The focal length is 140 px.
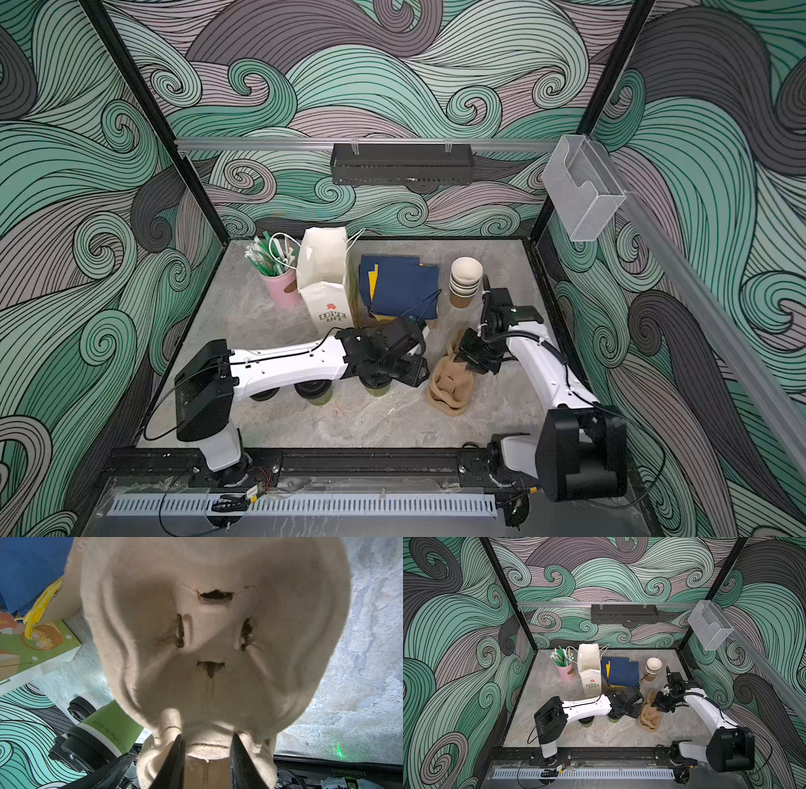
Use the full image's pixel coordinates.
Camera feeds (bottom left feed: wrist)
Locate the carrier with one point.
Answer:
[218,635]

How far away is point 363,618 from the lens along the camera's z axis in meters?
0.111

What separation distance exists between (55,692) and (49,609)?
19.75 inches

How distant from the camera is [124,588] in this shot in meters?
0.055

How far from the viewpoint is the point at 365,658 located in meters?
0.122

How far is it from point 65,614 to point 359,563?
1.141 ft

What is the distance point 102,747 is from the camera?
181mm

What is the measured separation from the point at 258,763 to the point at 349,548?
14.6cm

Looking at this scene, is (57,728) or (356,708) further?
(57,728)

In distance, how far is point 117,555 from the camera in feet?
0.160

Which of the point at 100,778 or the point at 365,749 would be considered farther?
the point at 365,749

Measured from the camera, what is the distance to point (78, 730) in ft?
0.598

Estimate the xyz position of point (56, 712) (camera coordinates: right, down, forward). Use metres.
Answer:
(-0.657, 0.207, 0.616)

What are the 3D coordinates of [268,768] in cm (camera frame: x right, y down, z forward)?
(3.9, 6.4, 9.1)

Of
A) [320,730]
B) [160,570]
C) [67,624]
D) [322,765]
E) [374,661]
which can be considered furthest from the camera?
[67,624]

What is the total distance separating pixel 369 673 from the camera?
0.127m

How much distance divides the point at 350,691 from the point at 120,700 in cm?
19.9

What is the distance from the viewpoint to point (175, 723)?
0.087m
